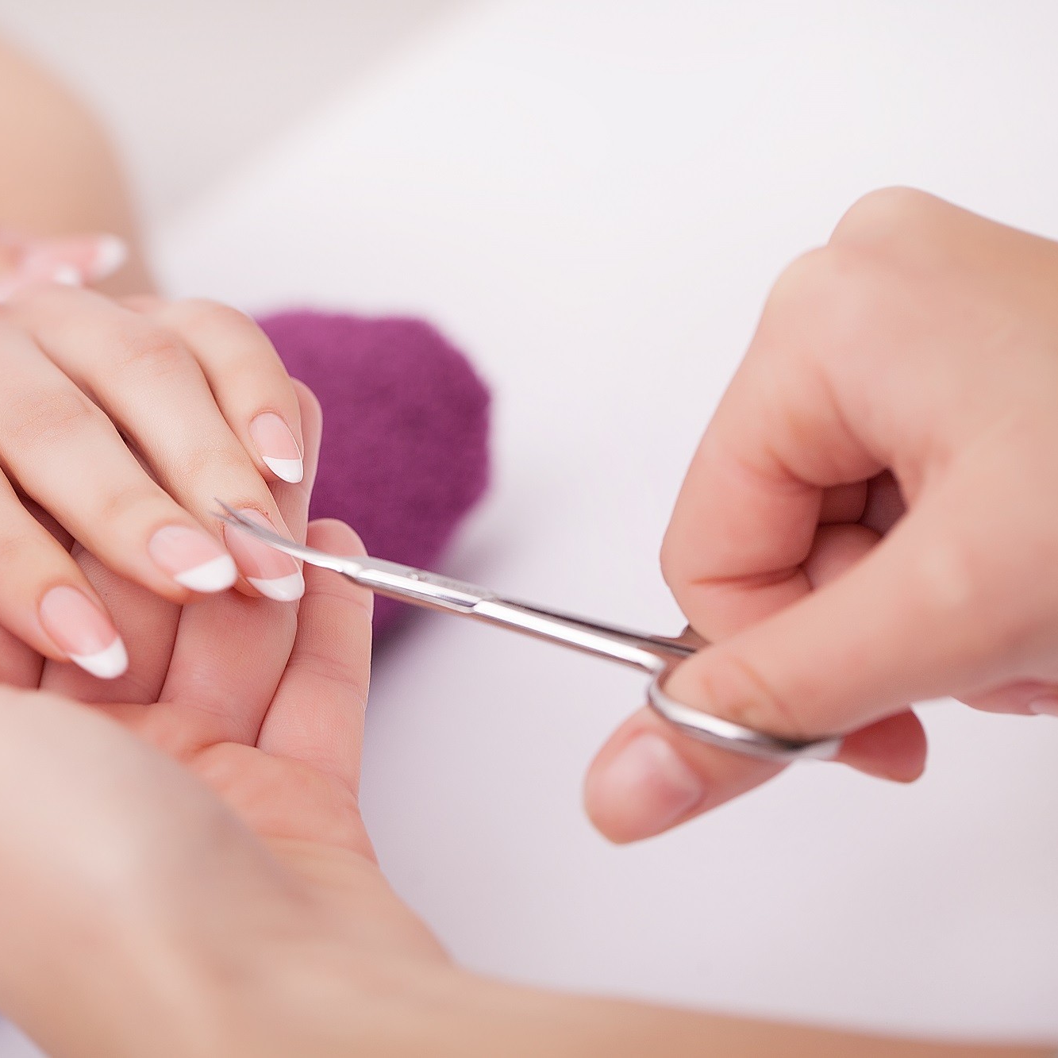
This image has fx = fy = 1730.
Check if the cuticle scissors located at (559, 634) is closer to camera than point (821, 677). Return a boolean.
false
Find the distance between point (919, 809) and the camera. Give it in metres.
0.283 m
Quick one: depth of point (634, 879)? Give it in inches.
11.5 in
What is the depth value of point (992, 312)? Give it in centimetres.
20.8 cm
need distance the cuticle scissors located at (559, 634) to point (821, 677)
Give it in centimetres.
4.0 cm
